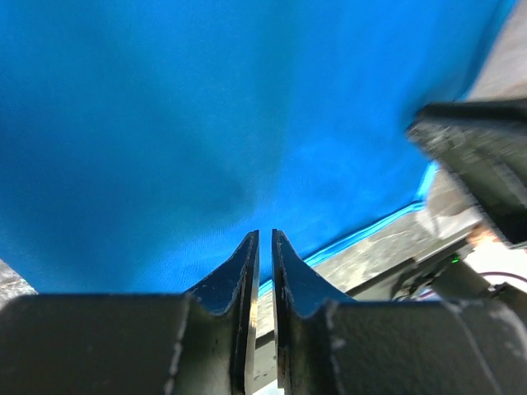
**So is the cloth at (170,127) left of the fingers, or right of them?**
left

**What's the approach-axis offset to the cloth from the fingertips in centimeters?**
0.8

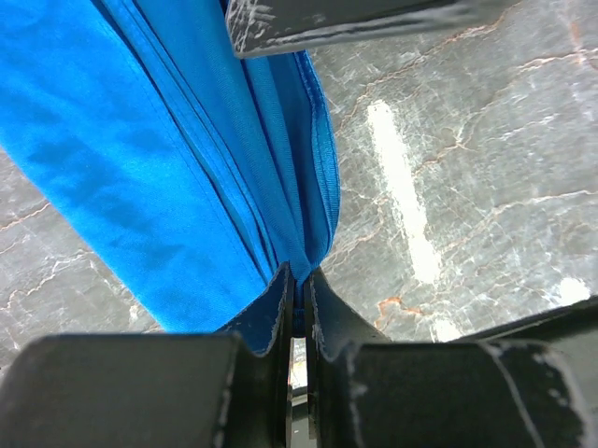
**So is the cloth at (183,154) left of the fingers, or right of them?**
left

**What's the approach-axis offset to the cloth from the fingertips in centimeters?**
6.3

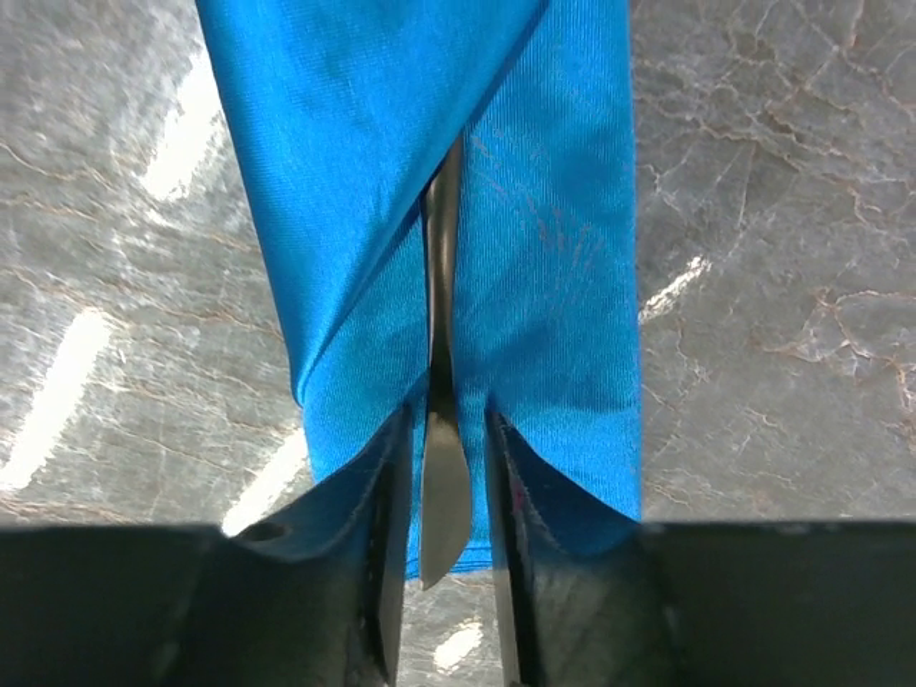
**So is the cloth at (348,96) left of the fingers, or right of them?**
left

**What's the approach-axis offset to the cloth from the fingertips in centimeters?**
3.2

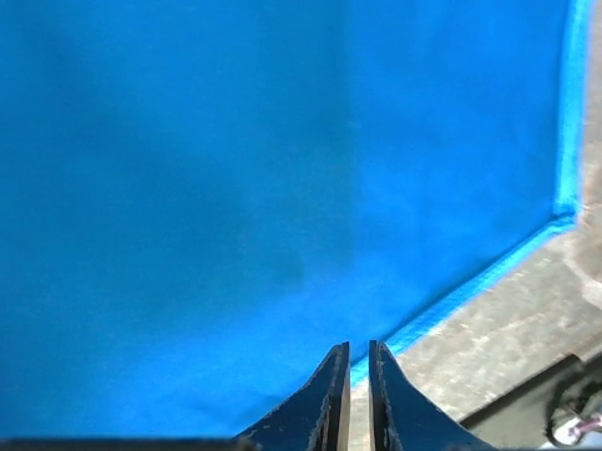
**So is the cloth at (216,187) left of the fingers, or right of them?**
left

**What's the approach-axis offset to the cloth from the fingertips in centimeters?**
2.2

